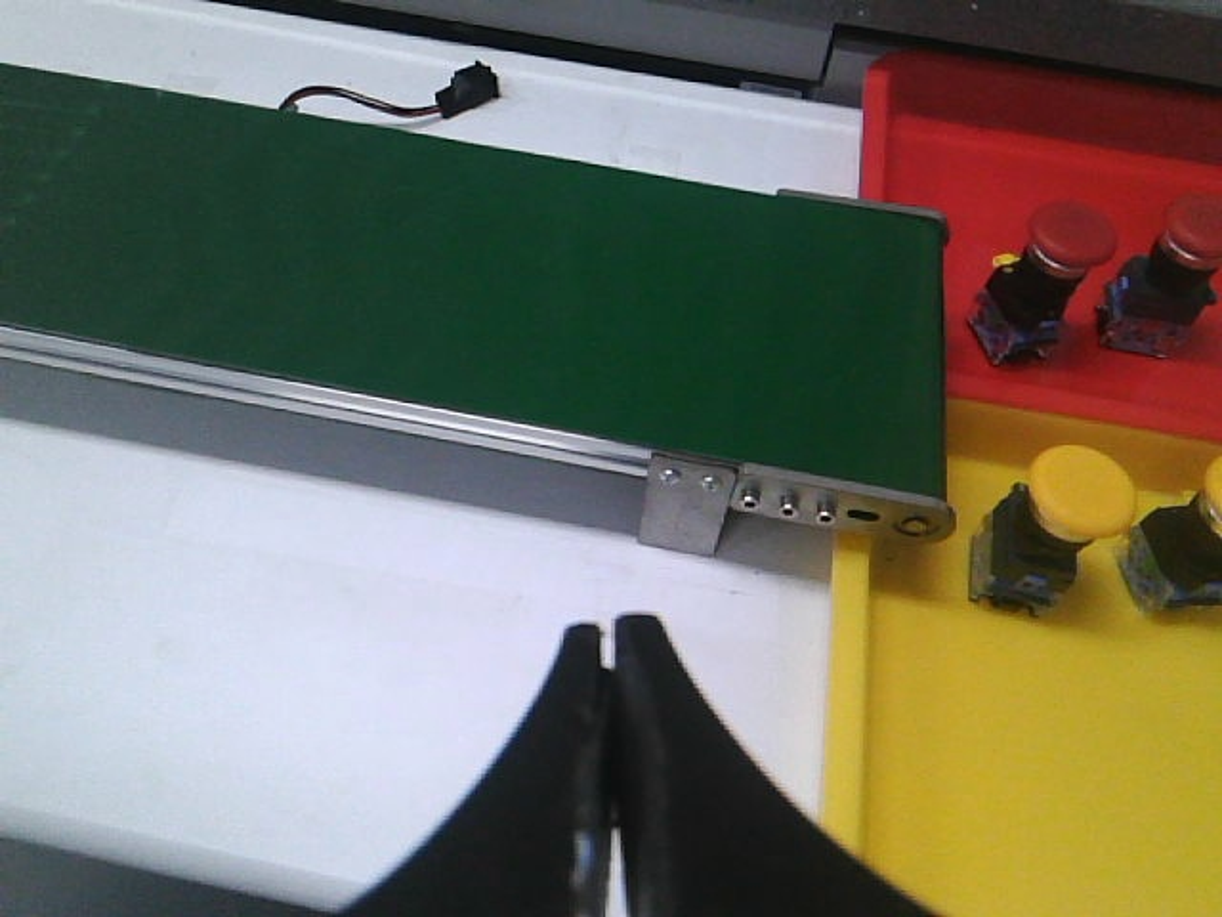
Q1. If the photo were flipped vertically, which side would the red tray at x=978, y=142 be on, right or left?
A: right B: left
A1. A: right

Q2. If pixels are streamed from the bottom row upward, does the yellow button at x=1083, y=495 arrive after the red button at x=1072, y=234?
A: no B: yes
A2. A: no

